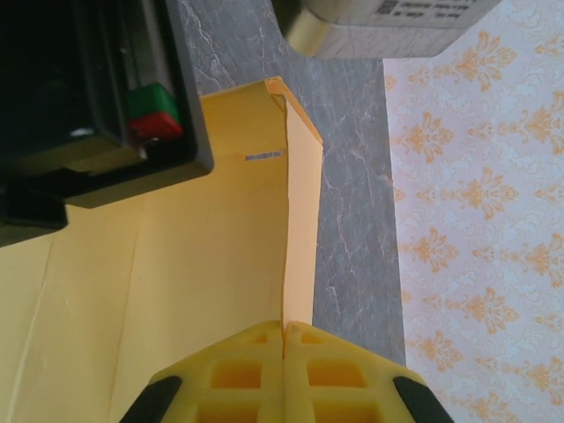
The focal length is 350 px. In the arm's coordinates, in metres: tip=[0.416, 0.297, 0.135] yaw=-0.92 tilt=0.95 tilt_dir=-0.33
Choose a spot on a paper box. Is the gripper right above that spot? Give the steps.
Paper box: pixel (155, 275)
Where the gripper would land: (115, 284)
Error right in the image ≈ 0.011 m
Error up in the image ≈ 0.005 m
Image right, in the arm's axes = (cos(yaw), sin(yaw)) = (cos(-0.92), sin(-0.92)) = (0.606, -0.796)
Image up, in the arm's axes = (-sin(yaw), cos(yaw)) = (0.796, 0.606)
Move = error right × image right + error up × image up = 0.011 × (0.606, -0.796) + 0.005 × (0.796, 0.606) = (0.011, -0.006) m
New position = tip + move = (0.416, 0.297) + (0.011, -0.006) = (0.427, 0.291) m
Distance to move = √(0.011² + (-0.006)²) = 0.013 m
Lined up (within 0.02 m)? 0.013 < 0.02, so yes
